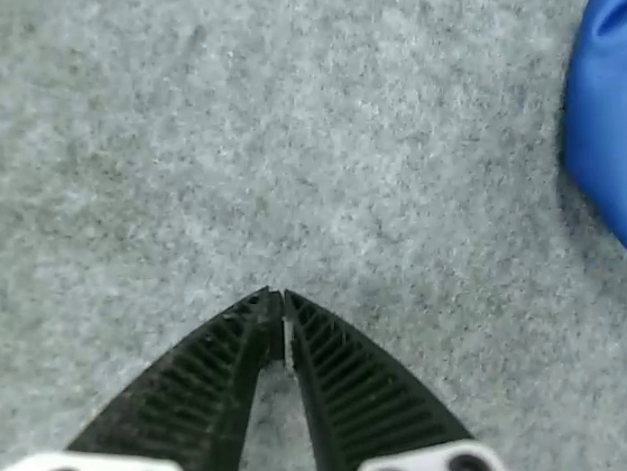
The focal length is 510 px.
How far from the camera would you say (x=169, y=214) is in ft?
0.419

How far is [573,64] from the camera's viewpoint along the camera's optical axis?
0.140 meters

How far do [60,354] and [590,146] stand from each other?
145mm

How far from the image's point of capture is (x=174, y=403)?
0.093 meters

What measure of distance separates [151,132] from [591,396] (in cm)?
14.6

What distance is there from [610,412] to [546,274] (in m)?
0.047

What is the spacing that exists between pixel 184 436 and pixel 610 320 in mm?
131

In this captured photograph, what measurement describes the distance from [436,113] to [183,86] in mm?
69

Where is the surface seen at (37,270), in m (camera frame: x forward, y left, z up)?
(0.122, 0.065, -0.008)

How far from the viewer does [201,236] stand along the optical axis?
129mm

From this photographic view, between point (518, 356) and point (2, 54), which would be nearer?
point (2, 54)

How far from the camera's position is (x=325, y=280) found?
0.446 ft

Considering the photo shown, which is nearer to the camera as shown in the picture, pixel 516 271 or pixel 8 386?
pixel 8 386

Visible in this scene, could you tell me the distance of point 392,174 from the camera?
14.0 cm

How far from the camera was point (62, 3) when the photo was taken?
0.401 ft

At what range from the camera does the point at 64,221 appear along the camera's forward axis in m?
0.123

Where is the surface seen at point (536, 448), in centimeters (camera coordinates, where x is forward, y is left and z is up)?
(14.9, -6.5, -6.2)

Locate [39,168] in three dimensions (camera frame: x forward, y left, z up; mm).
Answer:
(122, 65, 16)

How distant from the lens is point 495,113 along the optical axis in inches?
5.75

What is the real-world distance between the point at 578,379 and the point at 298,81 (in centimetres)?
11.9

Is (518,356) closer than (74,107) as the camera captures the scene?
No
